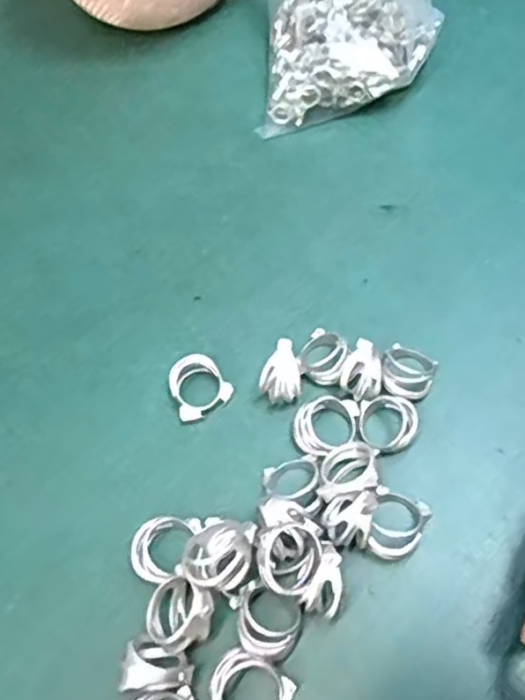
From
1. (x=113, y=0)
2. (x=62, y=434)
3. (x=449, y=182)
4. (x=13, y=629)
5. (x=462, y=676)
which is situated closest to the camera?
(x=462, y=676)

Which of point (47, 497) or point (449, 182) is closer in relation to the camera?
point (47, 497)

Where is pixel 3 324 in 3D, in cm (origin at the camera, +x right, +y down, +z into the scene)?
(-12.1, -1.3, 31.0)

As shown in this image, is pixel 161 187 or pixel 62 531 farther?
pixel 161 187

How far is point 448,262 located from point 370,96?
0.342ft

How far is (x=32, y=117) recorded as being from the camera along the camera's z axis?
36.9cm

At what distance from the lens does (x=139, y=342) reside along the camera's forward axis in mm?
299

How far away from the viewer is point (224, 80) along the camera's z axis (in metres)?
0.36

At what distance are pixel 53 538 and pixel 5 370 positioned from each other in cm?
8.1

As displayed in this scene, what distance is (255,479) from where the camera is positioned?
26.2 centimetres

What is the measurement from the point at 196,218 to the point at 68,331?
0.08m

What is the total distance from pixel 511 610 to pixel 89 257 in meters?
0.24

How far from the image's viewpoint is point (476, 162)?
318mm

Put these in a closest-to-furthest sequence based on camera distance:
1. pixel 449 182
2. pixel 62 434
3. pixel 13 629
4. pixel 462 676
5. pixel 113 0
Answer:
pixel 462 676 → pixel 13 629 → pixel 62 434 → pixel 449 182 → pixel 113 0

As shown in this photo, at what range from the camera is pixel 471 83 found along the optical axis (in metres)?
0.34

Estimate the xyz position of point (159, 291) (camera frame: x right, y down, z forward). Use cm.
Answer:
(-4.9, -2.9, 30.9)

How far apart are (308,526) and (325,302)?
0.10m

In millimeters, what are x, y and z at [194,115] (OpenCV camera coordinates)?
(-39, -133, 354)

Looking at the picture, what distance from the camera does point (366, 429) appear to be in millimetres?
266

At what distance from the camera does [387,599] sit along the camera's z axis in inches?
9.42

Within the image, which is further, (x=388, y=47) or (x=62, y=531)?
(x=388, y=47)

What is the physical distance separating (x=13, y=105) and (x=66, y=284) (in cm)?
13.5

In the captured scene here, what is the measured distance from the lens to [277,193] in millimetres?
322
